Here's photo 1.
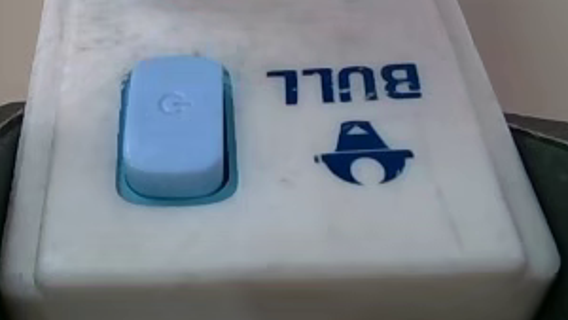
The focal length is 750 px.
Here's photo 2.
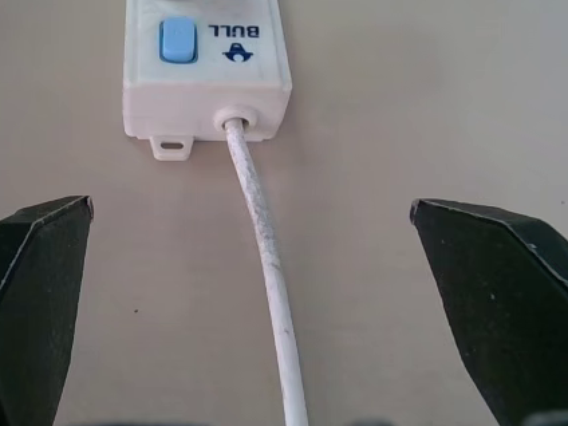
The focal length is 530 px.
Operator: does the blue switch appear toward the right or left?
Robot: Left.
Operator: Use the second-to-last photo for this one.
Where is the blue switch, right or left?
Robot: Left.
